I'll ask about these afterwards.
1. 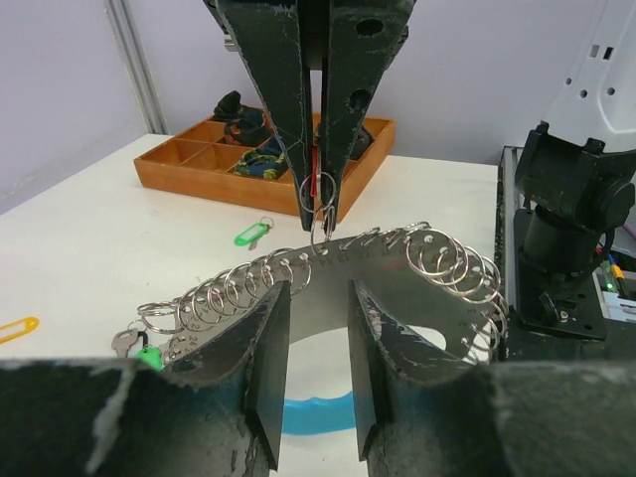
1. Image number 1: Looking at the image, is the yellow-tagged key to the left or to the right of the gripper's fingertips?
left
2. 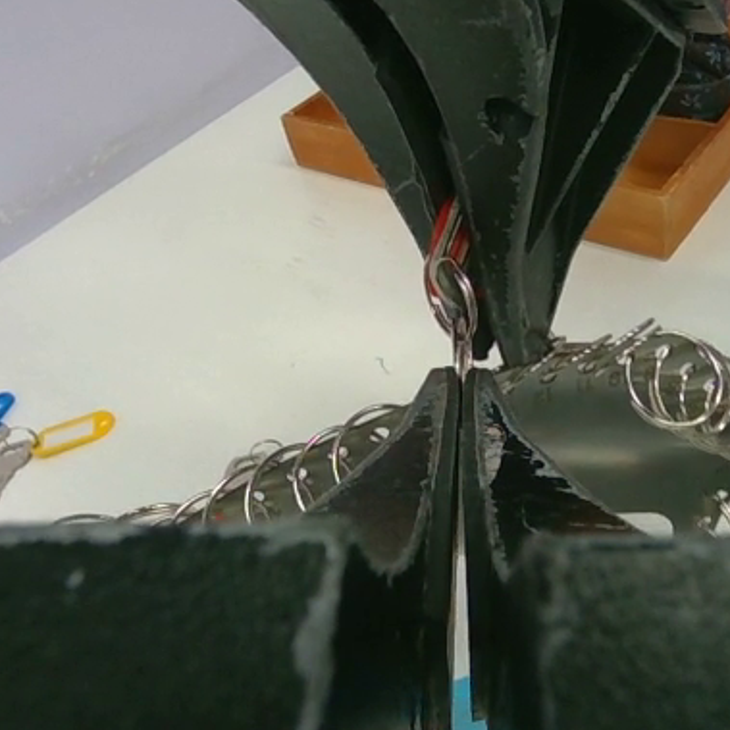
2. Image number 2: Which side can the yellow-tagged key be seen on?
left
